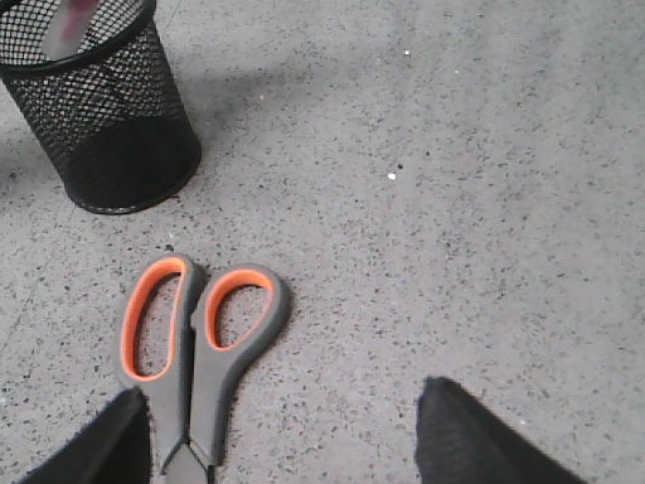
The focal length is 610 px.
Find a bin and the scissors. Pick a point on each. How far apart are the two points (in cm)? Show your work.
Bin: at (96, 98), depth ≈ 29.2 cm
Scissors: at (192, 352), depth ≈ 27.1 cm
Difference across the image ≈ 12.6 cm
Depth difference = 29.2 − 27.1 = 2.1 cm
Distance = √(difference across the image² + depth difference²) = √(12.6² + 2.1²) = 12.8 cm
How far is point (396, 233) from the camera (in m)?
0.301
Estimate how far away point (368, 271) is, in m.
0.289
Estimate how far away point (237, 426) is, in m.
0.252
